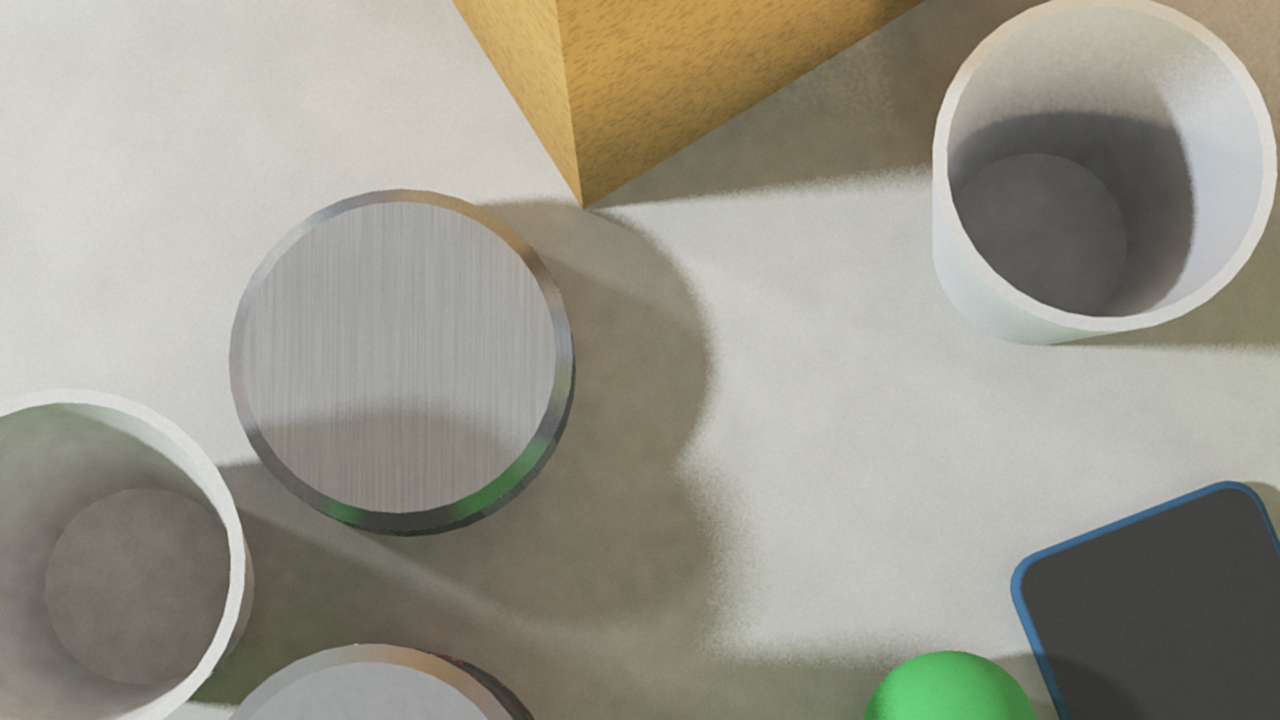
Prompt: Guess how far the cup located at column 111, row 560 is from the lens.
(A) 1452 mm
(B) 692 mm
(C) 329 mm
Response: B

Prompt: Not the pixel distance, the real one: how far is the can located at column 403, row 362 from the cup located at column 111, row 560?
(A) 196 mm
(B) 95 mm
(C) 46 mm
Response: B

Prompt: How far does the camera sit from the can located at column 403, row 362?
(A) 1098 mm
(B) 666 mm
Response: B

Prompt: How far is point column 962, row 256 from where the picture was taken?
(A) 872 mm
(B) 596 mm
Response: B

Prompt: What distance is point column 117, row 451 from the camera at?
(A) 189 mm
(B) 431 mm
(C) 651 mm
(D) 286 mm
Response: C

Prompt: Can you tell how far point column 590, row 458 is from the camera?
(A) 326 mm
(B) 152 mm
(C) 698 mm
(D) 1496 mm
Response: C

